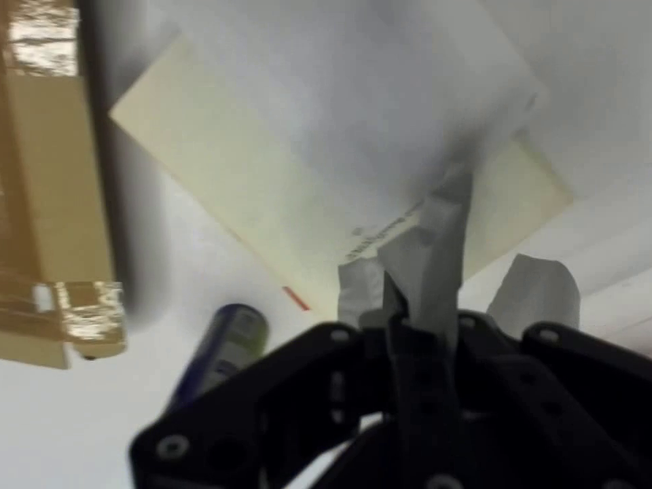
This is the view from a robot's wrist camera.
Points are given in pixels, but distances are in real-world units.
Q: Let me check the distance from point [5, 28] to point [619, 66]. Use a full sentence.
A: The estimated distance from point [619, 66] to point [5, 28] is 347 mm.
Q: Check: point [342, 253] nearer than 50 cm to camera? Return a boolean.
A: True
